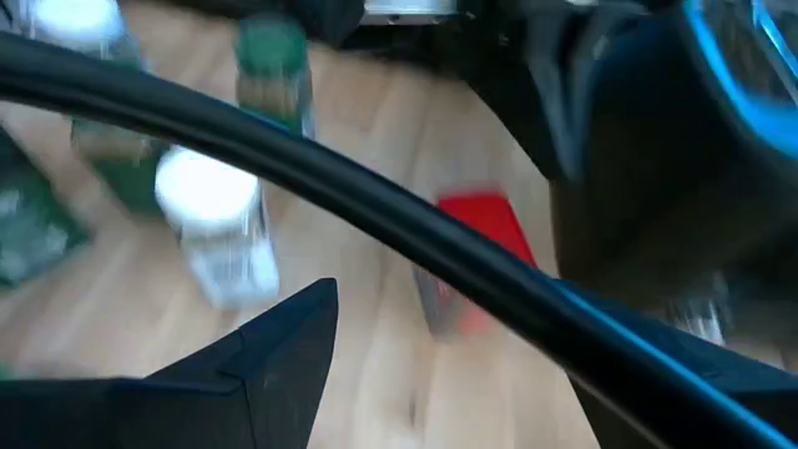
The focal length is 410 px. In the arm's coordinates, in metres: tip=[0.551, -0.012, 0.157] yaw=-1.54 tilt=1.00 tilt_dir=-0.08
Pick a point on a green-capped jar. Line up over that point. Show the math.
Green-capped jar: pixel (276, 85)
Going straight down, the gripper lands at: (375, 418)
Error right in the image: about -0.082 m
Error up in the image: about 0.176 m
Image right, in the arm's axes = (cos(yaw), sin(yaw)) = (cos(-1.54), sin(-1.54)) = (0.031, -1.000)
Image up, in the arm's axes = (-sin(yaw), cos(yaw)) = (1.000, 0.031)
Move = error right * image right + error up * image up = -0.082 * (0.031, -1.000) + 0.176 * (1.000, 0.031) = (0.173, 0.087) m
New position = tip + move = (0.551, -0.012) + (0.173, 0.087) = (0.724, 0.075) m
Length of the move = sqrt(0.173^2 + 0.087^2) = 0.194 m
Lined up before moving (within 0.02 m)? 0.194 >= 0.02, so no
